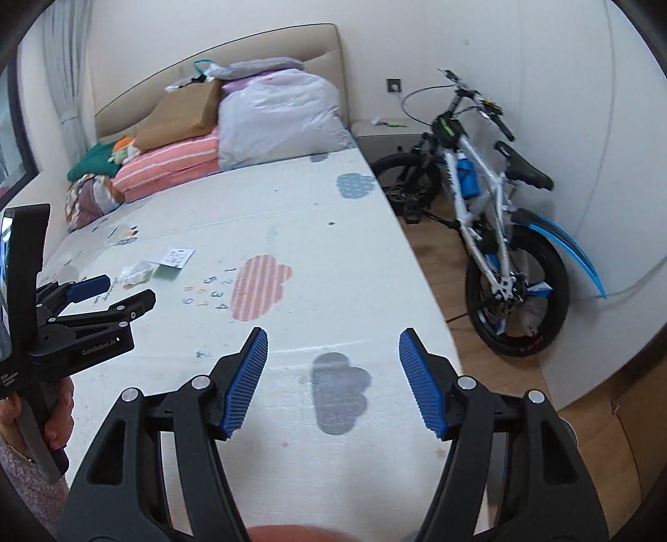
point (x=235, y=297) range from camera (centimeters)	43
point (x=458, y=220) distance to camera (centimeters)	88
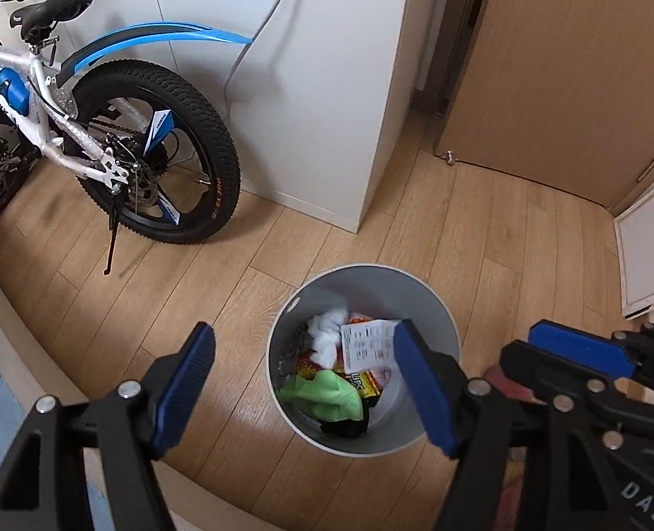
point (x=487, y=57) range from camera (centimeters)	51
point (x=457, y=254) distance to camera (centimeters)	71
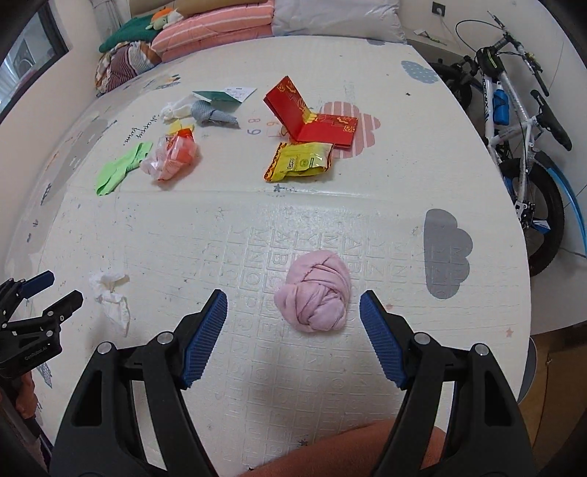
point (x=146, y=264) range from camera (centimeters)	25
point (x=166, y=287) distance to camera (centimeters)	24
